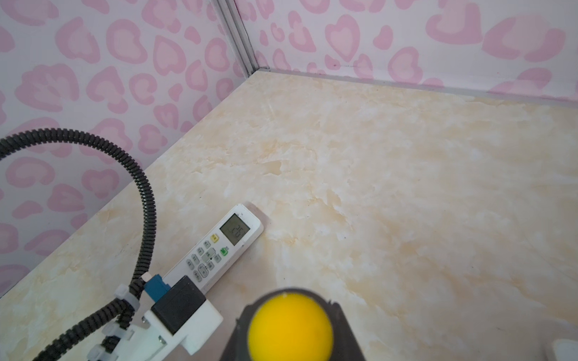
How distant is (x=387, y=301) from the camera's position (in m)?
0.21

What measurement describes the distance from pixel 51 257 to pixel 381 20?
65.8 cm

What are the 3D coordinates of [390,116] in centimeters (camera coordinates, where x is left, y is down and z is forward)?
(-15.1, -8.9, 35.7)

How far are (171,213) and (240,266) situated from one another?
0.548 ft

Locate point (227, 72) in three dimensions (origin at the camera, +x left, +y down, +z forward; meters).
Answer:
(0.163, -0.267, 0.637)

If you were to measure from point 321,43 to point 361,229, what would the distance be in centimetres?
37.9

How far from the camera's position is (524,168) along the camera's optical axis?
248mm

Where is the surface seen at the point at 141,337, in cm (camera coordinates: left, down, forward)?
(10.9, 10.9, 17.5)

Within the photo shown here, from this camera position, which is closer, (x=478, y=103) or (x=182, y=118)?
(x=478, y=103)

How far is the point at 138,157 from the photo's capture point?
54.6 cm

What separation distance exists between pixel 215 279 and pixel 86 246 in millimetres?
275

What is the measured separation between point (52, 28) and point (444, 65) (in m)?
0.63

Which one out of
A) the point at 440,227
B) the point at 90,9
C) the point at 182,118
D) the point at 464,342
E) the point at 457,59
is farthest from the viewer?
the point at 182,118

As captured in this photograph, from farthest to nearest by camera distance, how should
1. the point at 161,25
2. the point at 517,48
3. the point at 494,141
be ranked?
the point at 161,25 → the point at 517,48 → the point at 494,141

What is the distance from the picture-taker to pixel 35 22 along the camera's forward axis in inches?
14.99

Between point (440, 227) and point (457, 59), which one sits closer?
point (440, 227)

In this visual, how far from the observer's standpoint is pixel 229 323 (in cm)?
24.6

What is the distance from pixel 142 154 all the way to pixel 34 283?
10.96 inches

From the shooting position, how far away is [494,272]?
20.3cm

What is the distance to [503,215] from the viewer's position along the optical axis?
227mm

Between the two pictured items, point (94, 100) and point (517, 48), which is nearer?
point (517, 48)

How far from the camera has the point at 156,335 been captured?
0.17 m

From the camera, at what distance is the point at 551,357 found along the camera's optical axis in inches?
6.14
